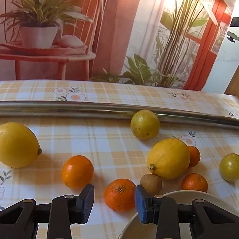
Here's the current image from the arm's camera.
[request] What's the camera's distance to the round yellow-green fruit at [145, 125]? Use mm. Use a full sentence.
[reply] The round yellow-green fruit at [145, 125] lies at roughly 275 millimeters from the camera.
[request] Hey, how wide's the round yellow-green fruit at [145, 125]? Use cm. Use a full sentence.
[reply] The true width of the round yellow-green fruit at [145, 125] is 5 centimeters.
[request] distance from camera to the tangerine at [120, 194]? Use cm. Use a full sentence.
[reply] Along the camera's viewing axis, the tangerine at [120, 194] is 19 centimeters out.
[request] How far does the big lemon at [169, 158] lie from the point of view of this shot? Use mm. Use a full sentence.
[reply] The big lemon at [169, 158] has a depth from the camera of 221 millimeters.
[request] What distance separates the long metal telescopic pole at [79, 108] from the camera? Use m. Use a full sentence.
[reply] The depth of the long metal telescopic pole at [79, 108] is 0.29 meters.
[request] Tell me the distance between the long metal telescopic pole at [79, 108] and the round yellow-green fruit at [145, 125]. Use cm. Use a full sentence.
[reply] The estimated distance from the round yellow-green fruit at [145, 125] to the long metal telescopic pole at [79, 108] is 11 centimeters.
